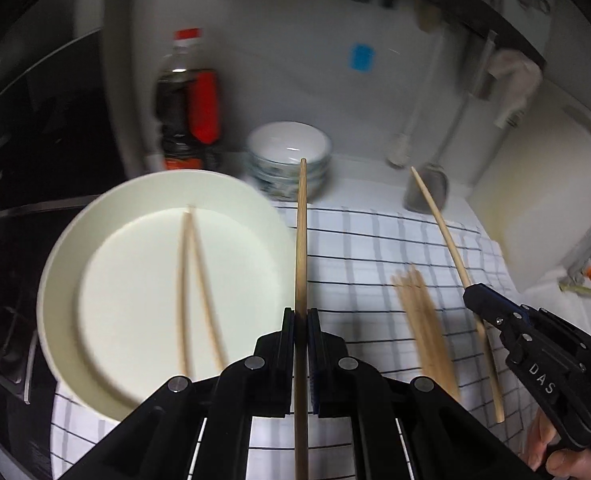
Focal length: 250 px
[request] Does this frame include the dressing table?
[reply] No
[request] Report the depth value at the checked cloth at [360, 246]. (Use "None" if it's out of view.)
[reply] The checked cloth at [360, 246] lies at roughly 0.343 m from the camera.
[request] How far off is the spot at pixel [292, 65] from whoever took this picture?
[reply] The spot at pixel [292, 65] is at a depth of 0.303 m.
